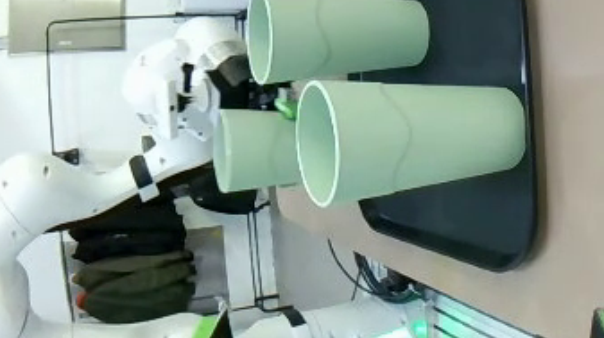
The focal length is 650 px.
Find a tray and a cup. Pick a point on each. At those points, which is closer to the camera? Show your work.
Tray: at (477, 220), depth ~ 55.8 cm
Cup: at (375, 140), depth ~ 41.7 cm
Comparison: 41.7 < 55.8
Answer: cup
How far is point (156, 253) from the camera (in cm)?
381.5
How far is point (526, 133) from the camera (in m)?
0.477
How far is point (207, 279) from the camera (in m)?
4.096
